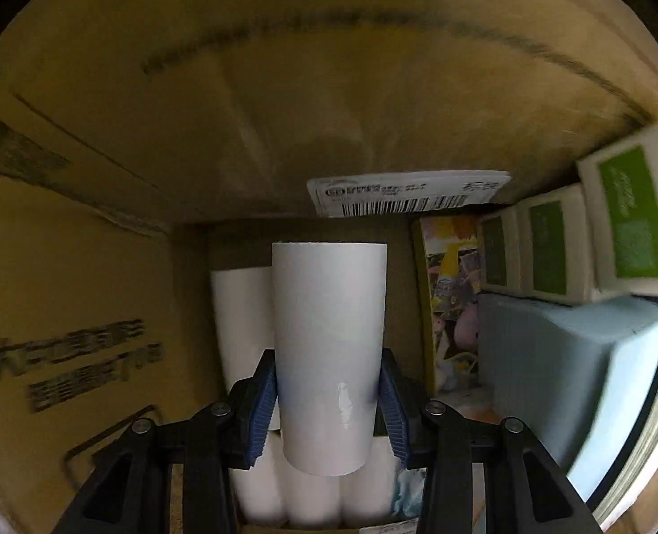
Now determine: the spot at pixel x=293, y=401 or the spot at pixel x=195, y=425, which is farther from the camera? spot at pixel x=293, y=401
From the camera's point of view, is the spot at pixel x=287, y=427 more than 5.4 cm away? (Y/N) Y
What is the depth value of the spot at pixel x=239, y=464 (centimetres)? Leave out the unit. 5.7
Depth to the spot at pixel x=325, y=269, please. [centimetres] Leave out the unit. 8.6
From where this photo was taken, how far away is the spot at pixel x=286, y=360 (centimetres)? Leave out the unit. 9.4
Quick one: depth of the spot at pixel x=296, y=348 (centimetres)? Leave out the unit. 9.1
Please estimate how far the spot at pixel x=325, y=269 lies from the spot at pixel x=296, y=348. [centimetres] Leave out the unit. 2.9
